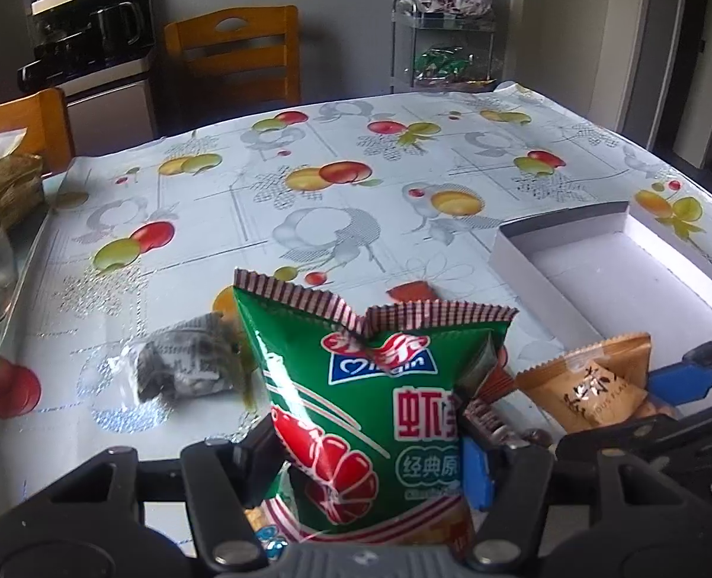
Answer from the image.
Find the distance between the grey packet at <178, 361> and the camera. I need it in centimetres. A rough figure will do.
27
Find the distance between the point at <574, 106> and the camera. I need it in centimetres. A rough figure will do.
216
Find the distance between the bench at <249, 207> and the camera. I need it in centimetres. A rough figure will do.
46
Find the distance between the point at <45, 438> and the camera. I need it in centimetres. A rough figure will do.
24
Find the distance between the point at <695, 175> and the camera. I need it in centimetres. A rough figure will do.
246
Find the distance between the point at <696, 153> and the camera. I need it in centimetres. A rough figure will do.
255
